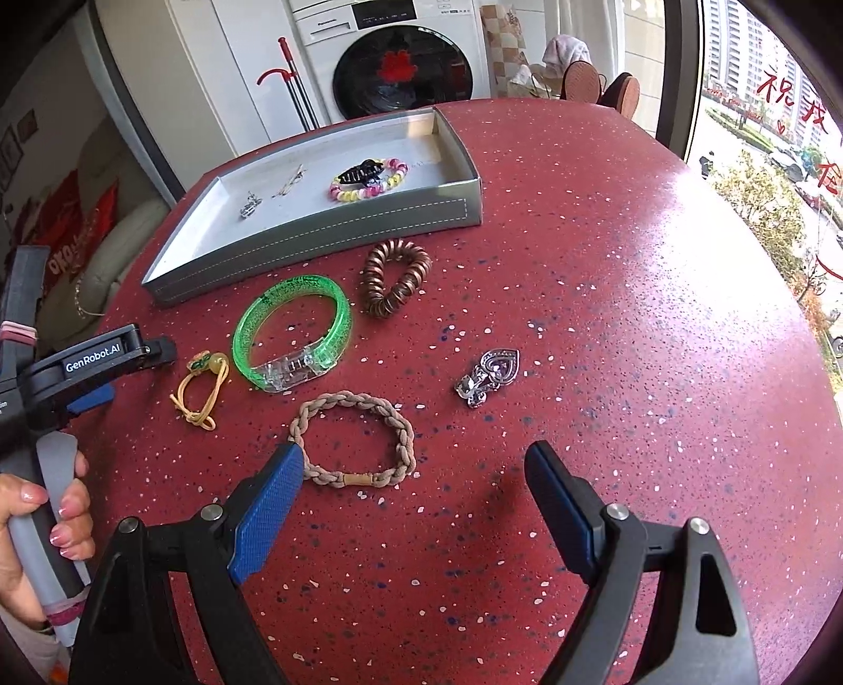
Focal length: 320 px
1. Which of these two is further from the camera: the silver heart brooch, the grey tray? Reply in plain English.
the grey tray
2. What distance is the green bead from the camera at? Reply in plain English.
Somewhere near 7.1 inches.
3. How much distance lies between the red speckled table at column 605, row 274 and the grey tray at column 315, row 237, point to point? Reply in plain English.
Estimated: 7.5 inches.
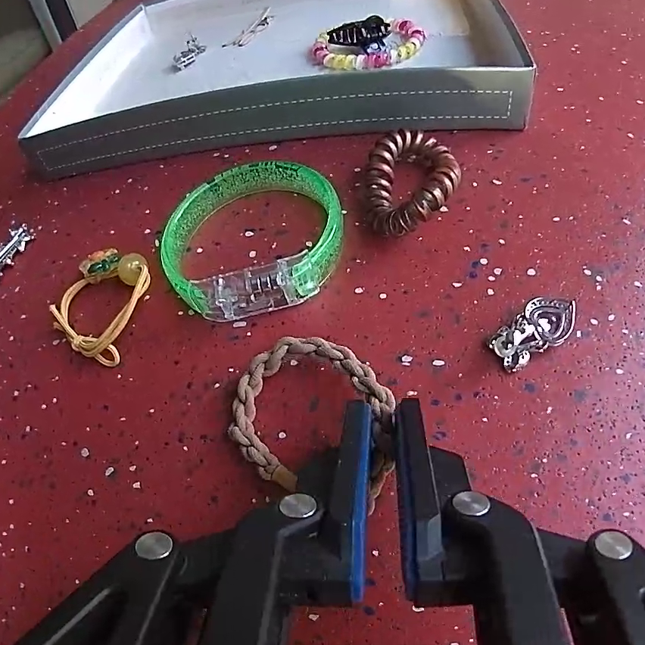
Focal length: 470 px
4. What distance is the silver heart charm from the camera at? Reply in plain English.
Somewhere near 5.9 inches.
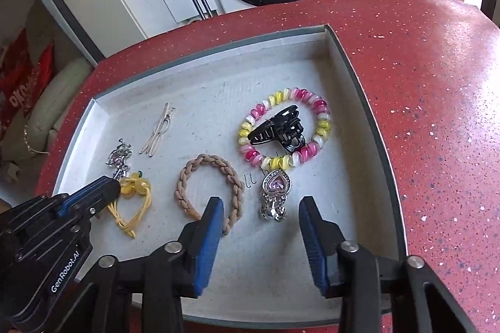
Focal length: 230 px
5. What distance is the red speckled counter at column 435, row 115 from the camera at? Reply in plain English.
Somewhere near 5.7 inches.
